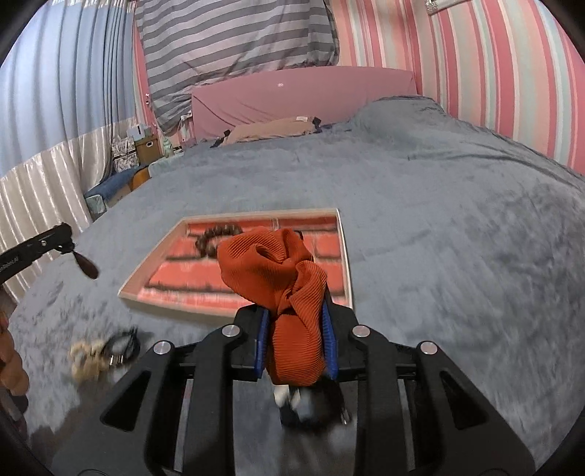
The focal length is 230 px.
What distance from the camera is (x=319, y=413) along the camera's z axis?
148 millimetres

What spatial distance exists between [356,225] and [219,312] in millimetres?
299

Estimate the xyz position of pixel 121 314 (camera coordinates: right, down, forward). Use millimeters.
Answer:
(-273, 130, 268)

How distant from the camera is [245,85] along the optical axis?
1603 millimetres

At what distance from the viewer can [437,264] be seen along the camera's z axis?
286 mm

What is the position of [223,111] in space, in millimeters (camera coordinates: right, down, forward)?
(-598, -1050, 1697)

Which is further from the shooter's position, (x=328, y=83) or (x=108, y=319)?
(x=328, y=83)

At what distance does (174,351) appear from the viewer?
0.062 m

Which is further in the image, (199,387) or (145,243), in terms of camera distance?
(145,243)

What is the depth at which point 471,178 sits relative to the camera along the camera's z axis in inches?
15.99

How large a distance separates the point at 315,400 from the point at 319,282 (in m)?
0.147

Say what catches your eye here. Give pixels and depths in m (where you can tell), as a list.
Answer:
- tray (342,257)
- black band (104,353)
- orange scrunchie (278,271): 0.099 m

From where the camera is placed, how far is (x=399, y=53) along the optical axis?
1401 mm

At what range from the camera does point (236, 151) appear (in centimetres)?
117.9

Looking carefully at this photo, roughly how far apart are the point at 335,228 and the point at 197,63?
2.029 m

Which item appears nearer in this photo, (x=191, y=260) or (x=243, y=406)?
(x=243, y=406)

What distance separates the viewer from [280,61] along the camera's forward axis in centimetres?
152.0

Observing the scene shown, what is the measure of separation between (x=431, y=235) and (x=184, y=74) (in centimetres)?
221.5
